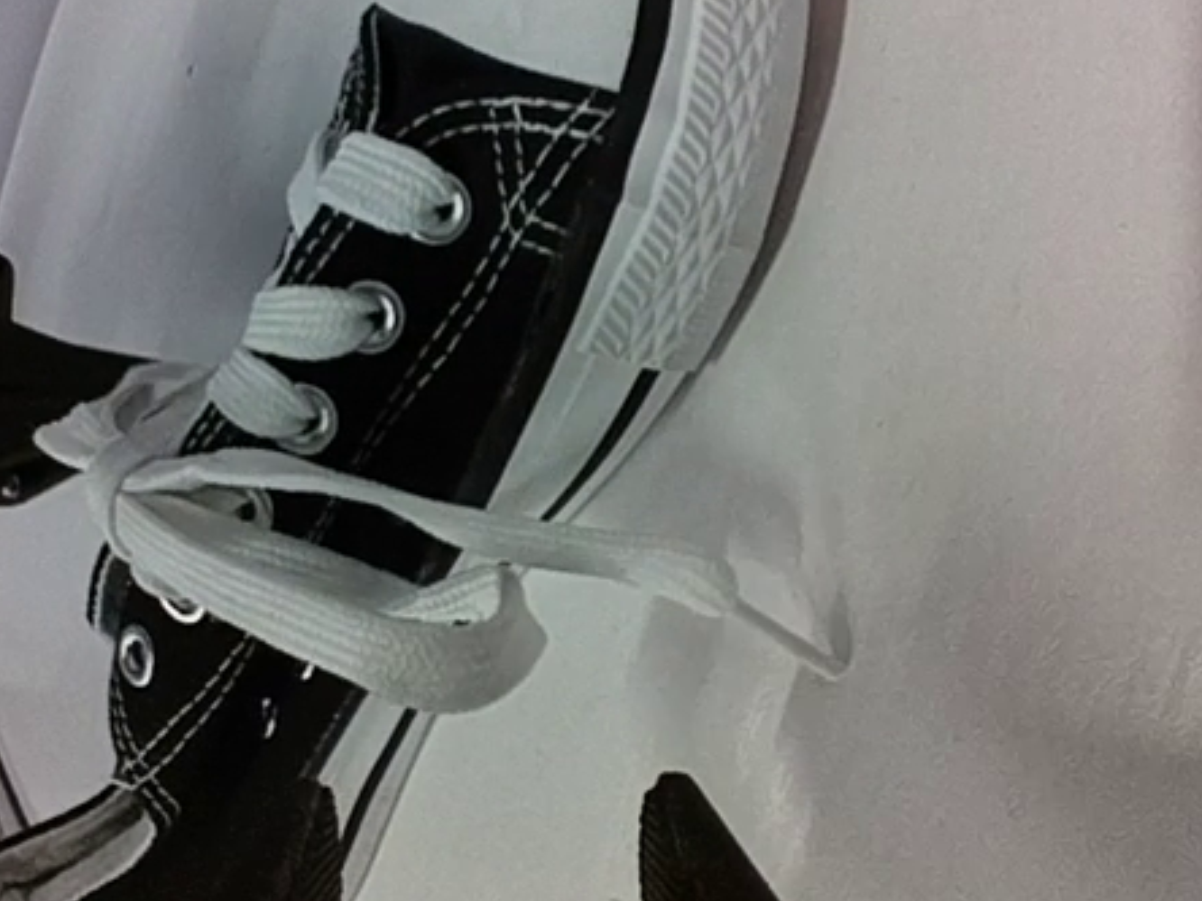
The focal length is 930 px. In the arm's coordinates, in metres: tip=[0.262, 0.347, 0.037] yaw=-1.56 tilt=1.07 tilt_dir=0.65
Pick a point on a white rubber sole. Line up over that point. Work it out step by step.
White rubber sole: at (683, 244)
Where the gripper would land: (714, 765)
Offset right in the picture: about 0.015 m, after correcting for the viewing angle (in raw pixels, the point is left of the landing spot)
Offset up in the picture: about 0.066 m
Picture right, in the arm's axes = (cos(yaw), sin(yaw)) = (cos(-1.56), sin(-1.56)) = (0.011, -1.000)
Picture up, in the arm's axes = (-sin(yaw), cos(yaw)) = (1.000, 0.011)
Move = offset right * picture right + offset up * picture up = 0.015 * (0.011, -1.000) + 0.066 * (1.000, 0.011) = (0.066, -0.014) m
New position = tip + move = (0.262, 0.347) + (0.066, -0.014) = (0.328, 0.333) m
Distance to move = sqrt(0.066^2 + (-0.014)^2) = 0.067 m
Lined up before moving (within 0.02 m)? 0.067 >= 0.02, so no
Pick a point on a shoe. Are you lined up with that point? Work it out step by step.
Shoe: at (531, 193)
Where the gripper would land: (714, 765)
Offset right in the picture: about 0.004 m
Offset up in the picture: about 0.072 m
Picture right, in the arm's axes = (cos(yaw), sin(yaw)) = (cos(-1.56), sin(-1.56)) = (0.011, -1.000)
Picture up, in the arm's axes = (-sin(yaw), cos(yaw)) = (1.000, 0.011)
Move = offset right * picture right + offset up * picture up = 0.004 * (0.011, -1.000) + 0.072 * (1.000, 0.011) = (0.072, -0.003) m
New position = tip + move = (0.262, 0.347) + (0.072, -0.003) = (0.334, 0.344) m
Distance to move = sqrt(0.072^2 + (-0.003)^2) = 0.072 m
Lined up (within 0.02 m)? 0.072 >= 0.02, so no
